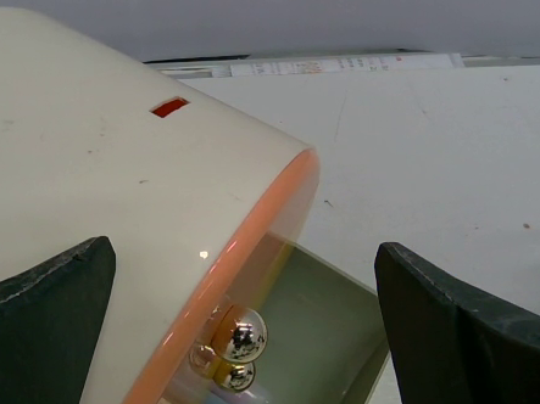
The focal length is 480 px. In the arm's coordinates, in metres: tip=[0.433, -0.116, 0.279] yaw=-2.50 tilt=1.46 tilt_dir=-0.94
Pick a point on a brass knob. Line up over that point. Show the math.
Brass knob: at (233, 376)
Going straight down, the gripper lands at: (239, 264)
Error right in the image ≈ 0.008 m
Error up in the image ≈ -0.012 m
Image right, in the arm's axes = (cos(yaw), sin(yaw)) = (cos(-2.50), sin(-2.50)) = (-0.801, -0.598)
Image up, in the arm's axes = (-sin(yaw), cos(yaw)) = (0.598, -0.801)
Move = error right * image right + error up * image up = 0.008 * (-0.801, -0.598) + (-0.012) * (0.598, -0.801) = (-0.014, 0.005) m
Target = tip + move = (0.433, -0.116) + (-0.014, 0.005) = (0.419, -0.111) m
Length of the move = sqrt((-0.014)^2 + 0.005^2) = 0.015 m
Already lined up (within 0.02 m)? 0.015 < 0.02, so yes
